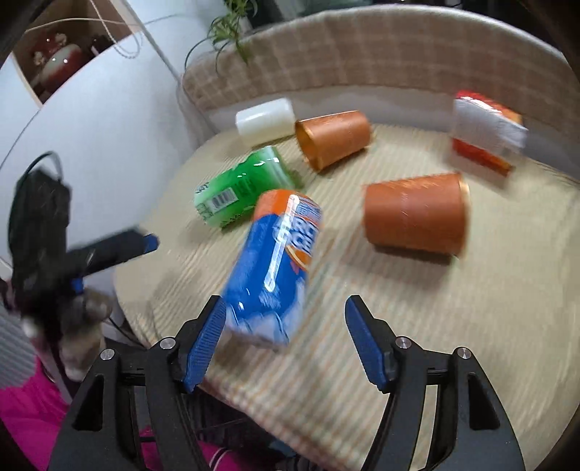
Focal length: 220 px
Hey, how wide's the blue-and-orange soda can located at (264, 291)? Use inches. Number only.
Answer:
2.2
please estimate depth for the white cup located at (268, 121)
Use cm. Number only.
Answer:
32.4
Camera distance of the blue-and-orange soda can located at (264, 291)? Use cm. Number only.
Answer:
14.7
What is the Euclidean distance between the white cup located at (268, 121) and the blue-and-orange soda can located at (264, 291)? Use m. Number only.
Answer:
0.288
